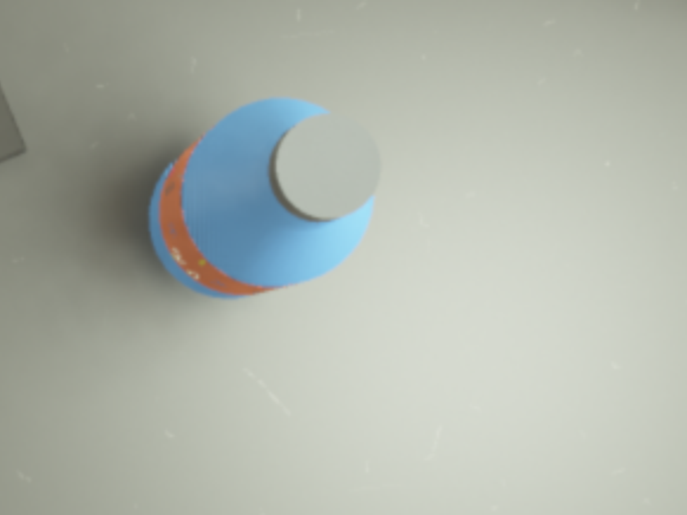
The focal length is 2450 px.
Operator: How far does the spot at pixel (64, 55) sit from the bottle at (265, 199), in cm?
Robot: 21.4
Operator: Measure how far the spot at pixel (3, 431) and the spot at pixel (154, 220) are from each other. In cm, please.
Robot: 9.7
Operator: Could you figure out which of the bottle at (265, 199) and the spot at pixel (64, 55) is farther away?
Robot: spot at pixel (64, 55)
